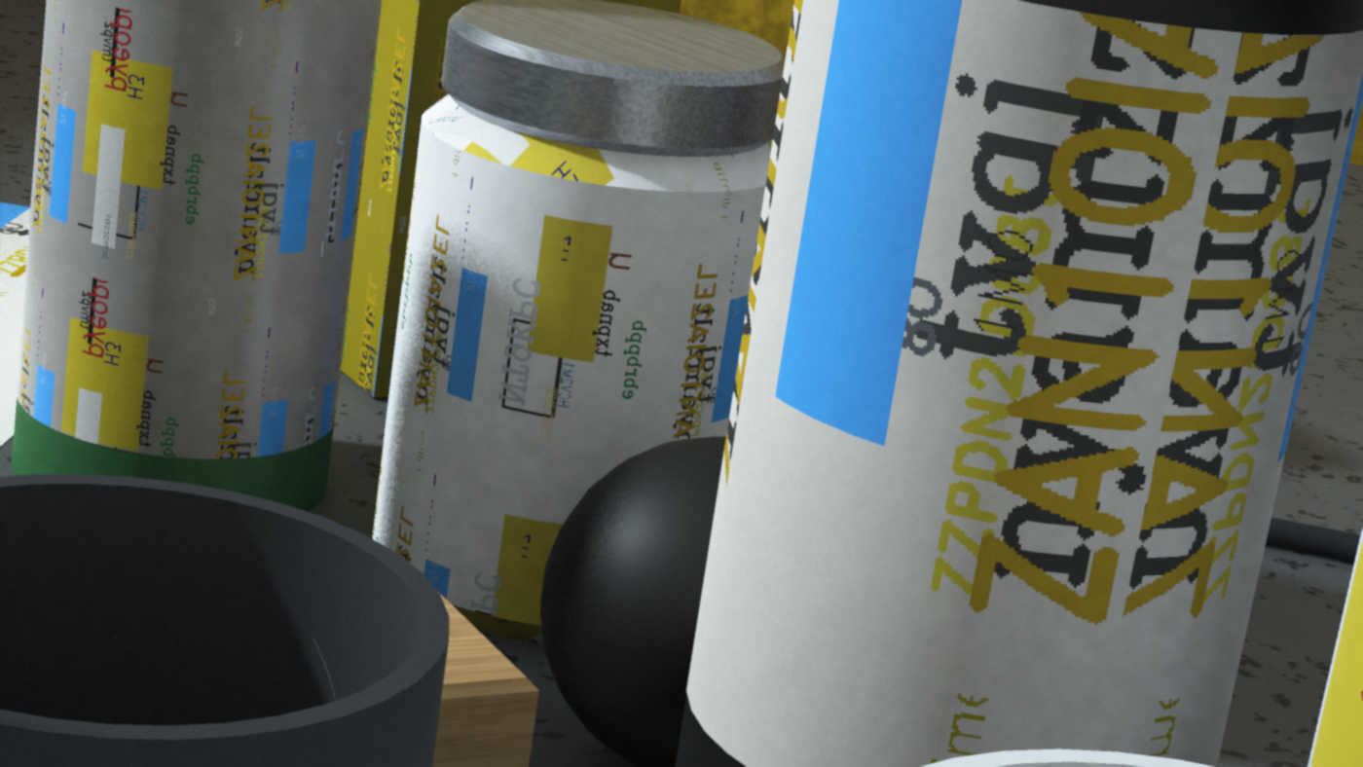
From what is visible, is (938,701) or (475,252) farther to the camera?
(475,252)

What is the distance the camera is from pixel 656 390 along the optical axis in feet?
1.65

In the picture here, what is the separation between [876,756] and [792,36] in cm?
9.5

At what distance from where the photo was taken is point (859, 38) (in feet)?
1.18

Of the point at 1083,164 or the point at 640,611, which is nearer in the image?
the point at 1083,164

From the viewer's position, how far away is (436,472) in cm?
51.3

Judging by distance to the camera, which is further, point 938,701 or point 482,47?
point 482,47

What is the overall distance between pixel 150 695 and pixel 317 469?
0.23m

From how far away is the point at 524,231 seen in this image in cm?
49.3

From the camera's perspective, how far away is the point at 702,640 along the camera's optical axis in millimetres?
400

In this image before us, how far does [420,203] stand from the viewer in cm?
51.1

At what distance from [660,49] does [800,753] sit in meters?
0.17

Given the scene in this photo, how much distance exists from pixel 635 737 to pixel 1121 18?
0.16m

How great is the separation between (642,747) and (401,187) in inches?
7.92

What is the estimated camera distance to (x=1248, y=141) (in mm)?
351

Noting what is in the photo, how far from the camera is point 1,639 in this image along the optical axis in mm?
332

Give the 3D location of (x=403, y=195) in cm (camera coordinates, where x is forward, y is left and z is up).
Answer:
(62.2, 6.0, 4.1)

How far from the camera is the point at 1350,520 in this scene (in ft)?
2.15

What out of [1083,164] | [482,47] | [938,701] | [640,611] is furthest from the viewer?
[482,47]

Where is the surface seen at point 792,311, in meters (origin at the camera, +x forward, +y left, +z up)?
(0.374, -0.015, 0.009)

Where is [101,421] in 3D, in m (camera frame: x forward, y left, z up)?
(0.540, 0.109, -0.007)

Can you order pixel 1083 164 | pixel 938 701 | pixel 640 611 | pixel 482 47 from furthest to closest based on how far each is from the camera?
pixel 482 47 > pixel 640 611 > pixel 938 701 > pixel 1083 164

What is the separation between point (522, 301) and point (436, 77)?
0.13 meters
